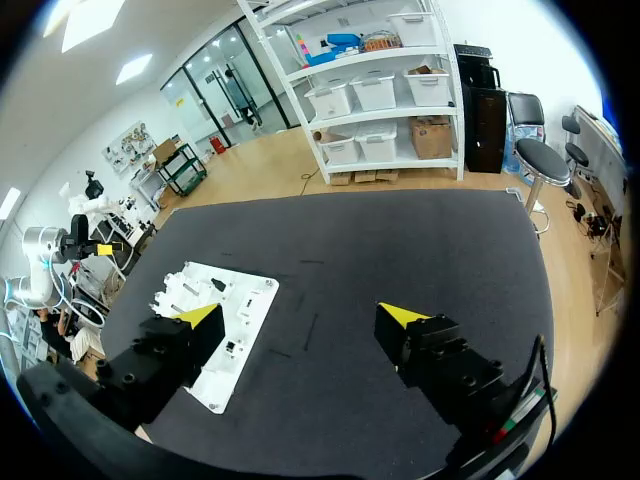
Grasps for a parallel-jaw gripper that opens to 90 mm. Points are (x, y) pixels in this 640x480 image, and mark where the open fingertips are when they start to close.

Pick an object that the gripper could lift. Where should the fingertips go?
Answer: [[233, 362], [242, 336]]

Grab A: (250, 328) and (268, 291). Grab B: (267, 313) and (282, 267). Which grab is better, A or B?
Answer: A

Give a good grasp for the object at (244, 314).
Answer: [[247, 332], [265, 286]]

